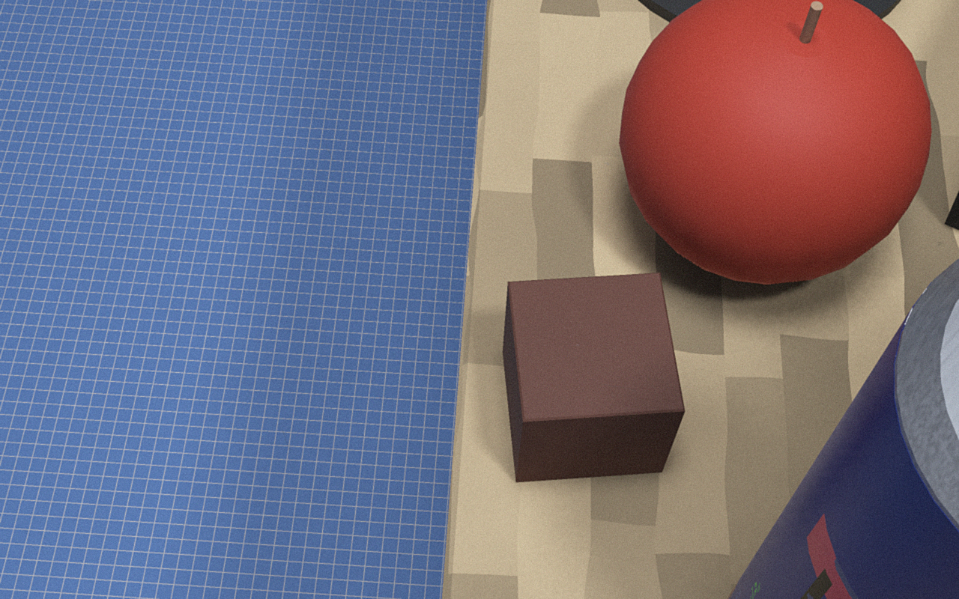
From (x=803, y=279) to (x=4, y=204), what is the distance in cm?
119.6

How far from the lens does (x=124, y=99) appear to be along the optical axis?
1407 millimetres

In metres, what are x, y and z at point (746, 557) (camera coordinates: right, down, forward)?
(0.059, 0.057, 0.278)

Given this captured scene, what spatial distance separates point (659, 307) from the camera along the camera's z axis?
10.67 inches

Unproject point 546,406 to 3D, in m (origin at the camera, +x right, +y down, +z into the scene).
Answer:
(0.014, 0.022, 0.259)

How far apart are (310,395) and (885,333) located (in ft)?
3.152

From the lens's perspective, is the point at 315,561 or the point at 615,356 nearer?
the point at 615,356

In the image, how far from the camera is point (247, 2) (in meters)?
1.484

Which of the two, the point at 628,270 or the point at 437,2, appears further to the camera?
the point at 437,2

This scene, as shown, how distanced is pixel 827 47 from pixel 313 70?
1215mm

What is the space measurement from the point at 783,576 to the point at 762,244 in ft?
0.296

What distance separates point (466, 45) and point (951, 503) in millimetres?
1351

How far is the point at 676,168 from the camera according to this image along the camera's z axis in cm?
27.5

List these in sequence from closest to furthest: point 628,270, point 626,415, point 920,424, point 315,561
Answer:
point 920,424 → point 626,415 → point 628,270 → point 315,561

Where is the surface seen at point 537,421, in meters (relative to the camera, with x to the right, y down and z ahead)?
(0.012, 0.025, 0.258)

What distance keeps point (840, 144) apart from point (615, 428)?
0.249 feet

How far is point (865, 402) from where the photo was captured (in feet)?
0.554

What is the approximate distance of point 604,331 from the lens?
268 millimetres

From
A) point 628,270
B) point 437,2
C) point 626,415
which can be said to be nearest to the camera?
point 626,415

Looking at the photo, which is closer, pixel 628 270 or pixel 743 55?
pixel 743 55

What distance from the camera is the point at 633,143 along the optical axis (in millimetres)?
286

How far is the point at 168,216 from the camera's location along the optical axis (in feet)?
4.362

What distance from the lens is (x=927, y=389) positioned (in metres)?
0.151
